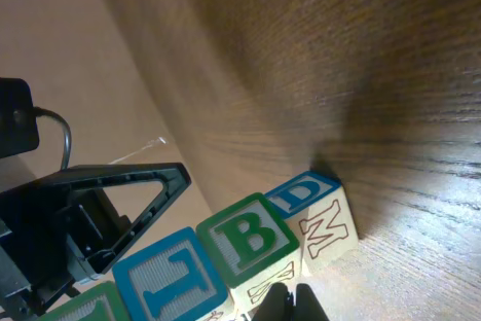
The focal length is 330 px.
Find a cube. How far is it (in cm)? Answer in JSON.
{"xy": [249, 241], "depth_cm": 12.1}
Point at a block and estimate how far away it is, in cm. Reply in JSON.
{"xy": [172, 287], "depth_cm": 10.9}
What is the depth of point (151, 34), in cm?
35.8
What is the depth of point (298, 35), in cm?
11.4
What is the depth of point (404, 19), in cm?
7.4
